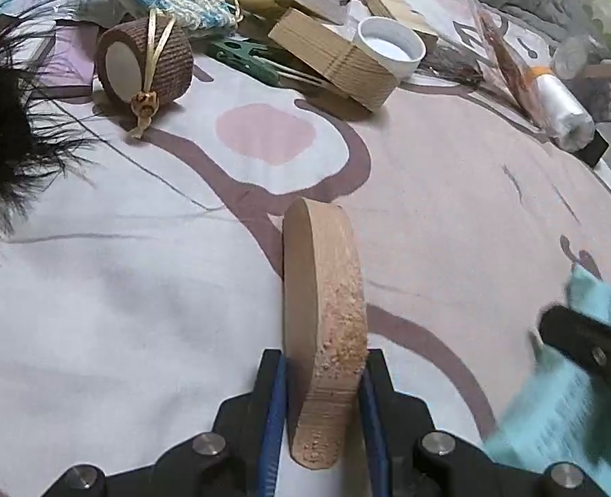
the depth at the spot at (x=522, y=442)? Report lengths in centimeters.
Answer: 11.3 centimeters
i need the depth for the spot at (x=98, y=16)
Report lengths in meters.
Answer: 0.207 meters
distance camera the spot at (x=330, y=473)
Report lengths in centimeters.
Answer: 9.9 centimeters
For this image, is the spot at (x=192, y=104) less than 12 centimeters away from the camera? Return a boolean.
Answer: false
